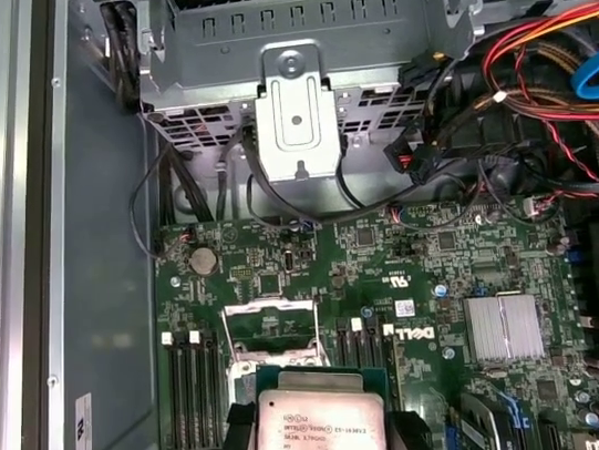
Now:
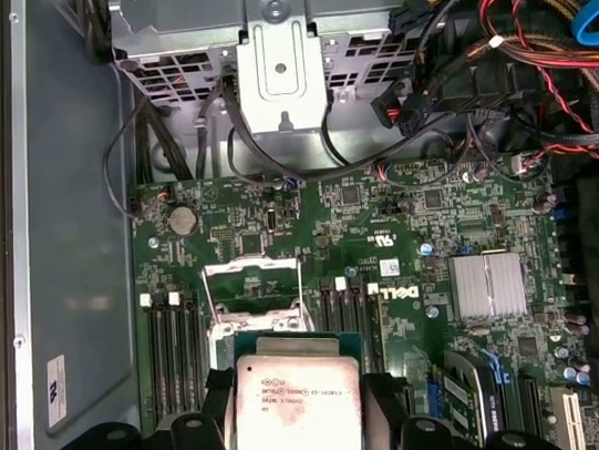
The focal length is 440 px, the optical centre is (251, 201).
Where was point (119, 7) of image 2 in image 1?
[148, 71]
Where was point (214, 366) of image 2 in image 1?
[234, 402]
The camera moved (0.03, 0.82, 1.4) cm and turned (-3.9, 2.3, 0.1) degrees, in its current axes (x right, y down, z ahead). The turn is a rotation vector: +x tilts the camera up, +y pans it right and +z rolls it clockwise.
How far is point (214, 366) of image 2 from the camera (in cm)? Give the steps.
Same point in image 1: (234, 402)
Lens distortion: small
Corrected for the turn = (234, 402) rotated by (3.9, -2.3, -0.1) degrees = (217, 367)
Parallax in x = 217 - 214 = 3 px, too small to triangulate
Depth by eye ~ 31.0 cm
